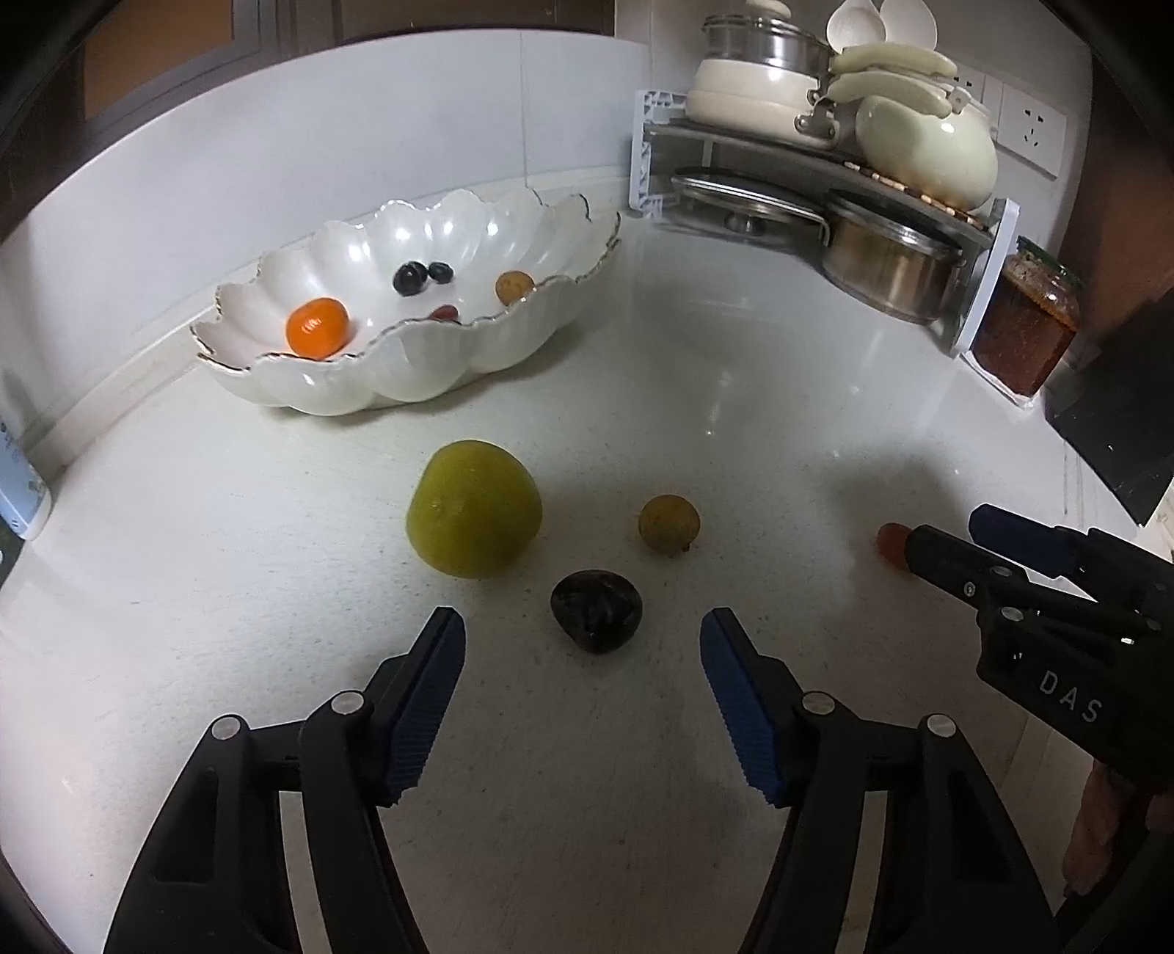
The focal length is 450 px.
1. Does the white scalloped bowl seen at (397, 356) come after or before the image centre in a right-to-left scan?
after
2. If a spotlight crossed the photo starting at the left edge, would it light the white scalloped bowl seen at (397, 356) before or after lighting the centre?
before
